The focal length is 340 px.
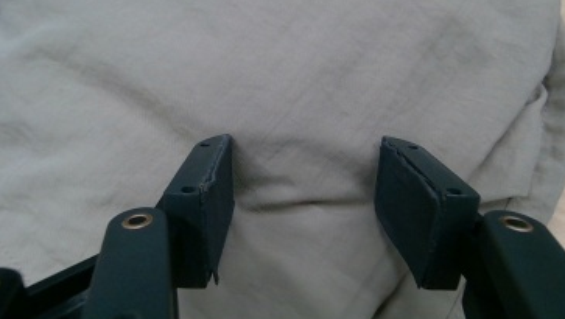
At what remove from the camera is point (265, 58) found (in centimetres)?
12.7

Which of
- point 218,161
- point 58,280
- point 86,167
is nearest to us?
point 58,280

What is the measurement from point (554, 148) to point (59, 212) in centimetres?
16.6

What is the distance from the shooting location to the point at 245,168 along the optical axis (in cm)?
11.2

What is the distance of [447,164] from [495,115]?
0.026 m

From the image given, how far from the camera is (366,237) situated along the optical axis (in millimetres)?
101

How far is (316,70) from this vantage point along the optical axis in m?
0.121

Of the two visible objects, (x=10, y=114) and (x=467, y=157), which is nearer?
(x=467, y=157)

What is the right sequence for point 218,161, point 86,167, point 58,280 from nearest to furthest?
point 58,280 → point 218,161 → point 86,167

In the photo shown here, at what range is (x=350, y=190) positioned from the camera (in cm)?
10.7

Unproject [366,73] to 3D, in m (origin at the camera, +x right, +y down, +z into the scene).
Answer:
(0.030, -0.031, 0.120)

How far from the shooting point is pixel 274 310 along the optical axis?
0.095 metres

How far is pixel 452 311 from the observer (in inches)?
3.56

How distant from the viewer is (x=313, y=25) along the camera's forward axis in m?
0.131

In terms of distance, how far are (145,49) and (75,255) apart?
82 millimetres

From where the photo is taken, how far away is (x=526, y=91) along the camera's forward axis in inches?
4.63

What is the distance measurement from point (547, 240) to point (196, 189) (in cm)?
7.0

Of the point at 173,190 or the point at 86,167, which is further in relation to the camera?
the point at 86,167

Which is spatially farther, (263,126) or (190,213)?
(263,126)

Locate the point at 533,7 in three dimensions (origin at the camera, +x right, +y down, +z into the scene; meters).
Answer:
(0.099, -0.060, 0.132)

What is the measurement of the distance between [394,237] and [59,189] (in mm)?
112

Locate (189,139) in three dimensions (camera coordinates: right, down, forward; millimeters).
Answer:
(-34, -7, 120)

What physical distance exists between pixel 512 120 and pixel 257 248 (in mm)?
95
